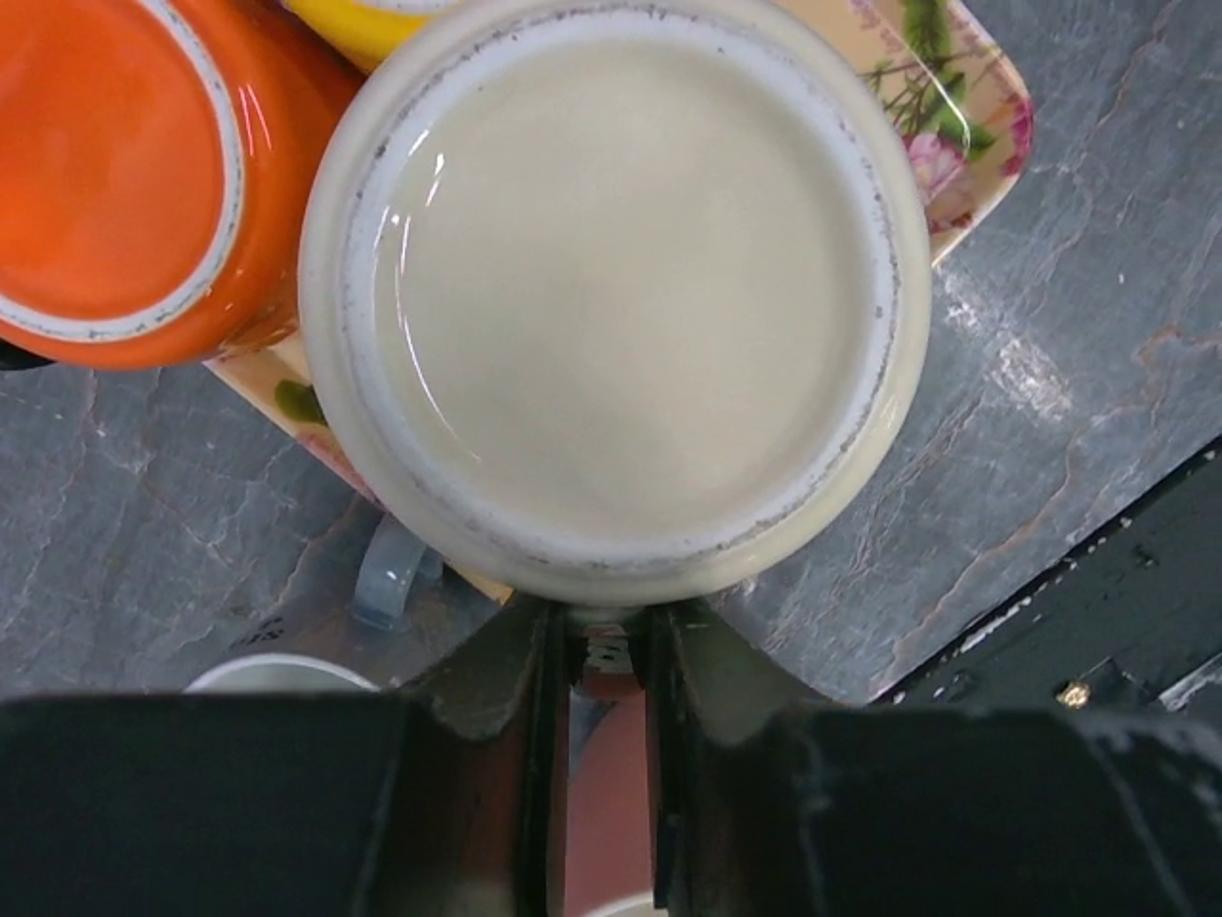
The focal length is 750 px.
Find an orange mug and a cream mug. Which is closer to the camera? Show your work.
Orange mug: pixel (167, 123), depth ≈ 13.4 cm
Cream mug: pixel (617, 243), depth ≈ 9.2 cm
Depths: 9.2 < 13.4
Closer: cream mug
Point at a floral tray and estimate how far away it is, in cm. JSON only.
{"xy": [957, 100], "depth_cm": 20.6}
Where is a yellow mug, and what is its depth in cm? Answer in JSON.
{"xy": [367, 29], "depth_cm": 13.1}
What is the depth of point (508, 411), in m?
0.09
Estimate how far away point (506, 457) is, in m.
0.10
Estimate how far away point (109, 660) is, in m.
0.27
